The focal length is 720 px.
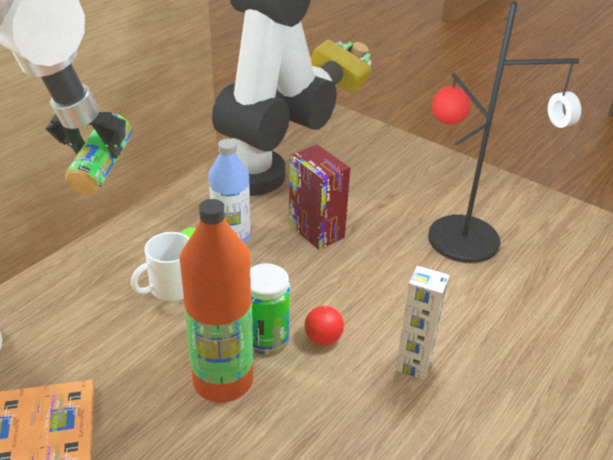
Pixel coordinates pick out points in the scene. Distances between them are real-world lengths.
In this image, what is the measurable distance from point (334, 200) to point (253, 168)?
9.05 inches

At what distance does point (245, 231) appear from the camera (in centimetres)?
126.5

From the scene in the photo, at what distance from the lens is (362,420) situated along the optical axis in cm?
98.9

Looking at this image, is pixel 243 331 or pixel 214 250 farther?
pixel 243 331

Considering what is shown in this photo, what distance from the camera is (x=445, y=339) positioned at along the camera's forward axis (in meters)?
1.112

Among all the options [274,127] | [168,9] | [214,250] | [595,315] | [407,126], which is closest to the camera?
[214,250]

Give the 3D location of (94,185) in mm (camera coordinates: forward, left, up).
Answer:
(1059, 314, 66)

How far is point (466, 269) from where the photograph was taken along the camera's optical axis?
1243mm

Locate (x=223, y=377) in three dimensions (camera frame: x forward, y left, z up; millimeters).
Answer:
(973, 113, -200)

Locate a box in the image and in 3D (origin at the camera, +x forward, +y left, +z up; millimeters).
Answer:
(318,196), at (1204, -21, 57)

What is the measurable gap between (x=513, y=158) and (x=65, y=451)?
7.201ft

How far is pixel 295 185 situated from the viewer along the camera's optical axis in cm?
125.3

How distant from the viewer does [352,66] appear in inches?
59.85

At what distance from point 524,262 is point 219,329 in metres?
0.610

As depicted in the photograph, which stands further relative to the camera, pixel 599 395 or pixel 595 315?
pixel 595 315

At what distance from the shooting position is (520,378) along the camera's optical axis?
3.463 feet

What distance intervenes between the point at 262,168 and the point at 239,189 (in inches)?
7.87

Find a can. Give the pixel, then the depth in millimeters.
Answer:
(93, 163), 1060 millimeters

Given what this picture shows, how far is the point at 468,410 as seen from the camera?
100.8 centimetres

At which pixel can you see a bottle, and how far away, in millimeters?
(231,188), 1191 millimeters
